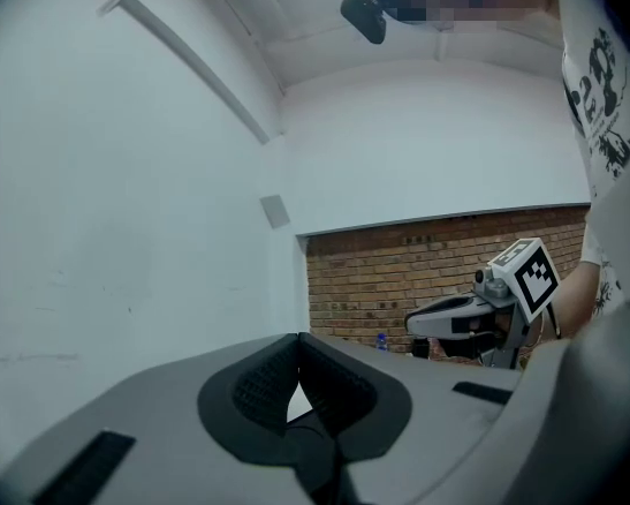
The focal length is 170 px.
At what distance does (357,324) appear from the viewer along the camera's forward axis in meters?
1.294

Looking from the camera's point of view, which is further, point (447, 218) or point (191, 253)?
point (447, 218)

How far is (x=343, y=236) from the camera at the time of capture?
4.687 ft

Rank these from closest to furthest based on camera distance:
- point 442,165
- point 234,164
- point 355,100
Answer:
1. point 234,164
2. point 442,165
3. point 355,100

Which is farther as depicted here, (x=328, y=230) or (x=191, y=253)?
(x=328, y=230)

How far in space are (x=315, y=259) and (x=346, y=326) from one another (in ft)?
1.971

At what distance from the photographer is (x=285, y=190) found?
1.389 meters

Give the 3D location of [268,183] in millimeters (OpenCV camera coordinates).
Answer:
(-354, -539, 1274)

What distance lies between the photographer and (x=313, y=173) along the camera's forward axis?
4.606ft

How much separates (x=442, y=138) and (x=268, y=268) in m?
1.767

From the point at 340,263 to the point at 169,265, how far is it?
115.3cm

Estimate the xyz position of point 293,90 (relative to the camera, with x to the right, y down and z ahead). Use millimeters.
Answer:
(-228, -2009, 1677)

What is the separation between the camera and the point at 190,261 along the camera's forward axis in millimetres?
642

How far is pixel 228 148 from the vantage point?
91.2cm

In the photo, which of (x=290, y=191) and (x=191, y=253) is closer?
(x=191, y=253)

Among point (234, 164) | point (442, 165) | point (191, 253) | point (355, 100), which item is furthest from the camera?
point (355, 100)

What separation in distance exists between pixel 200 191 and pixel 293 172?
935 mm

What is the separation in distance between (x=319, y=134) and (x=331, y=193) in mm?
657

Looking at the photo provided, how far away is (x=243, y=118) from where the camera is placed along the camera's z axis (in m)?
1.034

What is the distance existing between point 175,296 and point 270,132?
1.499 meters

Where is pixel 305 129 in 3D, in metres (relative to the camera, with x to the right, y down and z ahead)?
(-0.072, -1.215, 1.509)

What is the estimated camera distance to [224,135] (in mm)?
870

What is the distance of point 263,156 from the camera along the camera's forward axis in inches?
51.61
